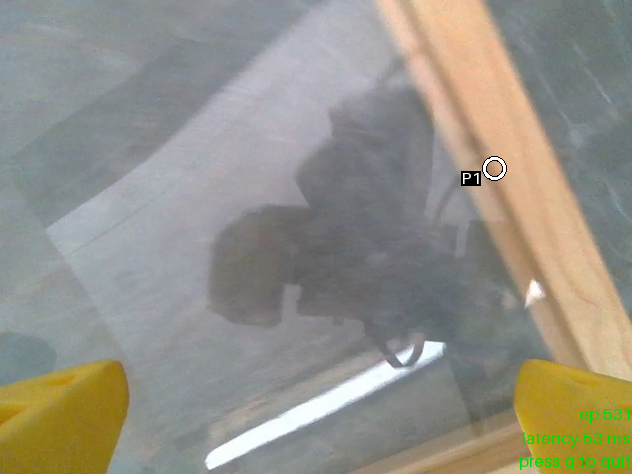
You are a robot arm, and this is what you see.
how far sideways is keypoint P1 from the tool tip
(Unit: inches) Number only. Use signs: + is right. 2.0
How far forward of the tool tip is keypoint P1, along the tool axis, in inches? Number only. 1.5
